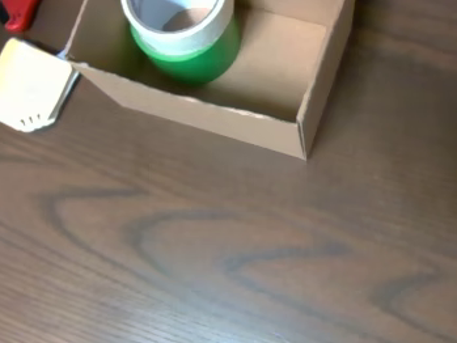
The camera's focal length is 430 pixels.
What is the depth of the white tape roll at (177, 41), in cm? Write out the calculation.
Actual span ≈ 6.8 cm
Edge pixels: (134, 26), (225, 26)
Apparent span = 225 - 134 = 91 px
Depth = focal length · actual span / apparent span = 430 · 6.8 / 91 = 32.1 cm
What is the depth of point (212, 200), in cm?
39.5
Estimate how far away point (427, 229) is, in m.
0.37
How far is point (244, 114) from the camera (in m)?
0.30
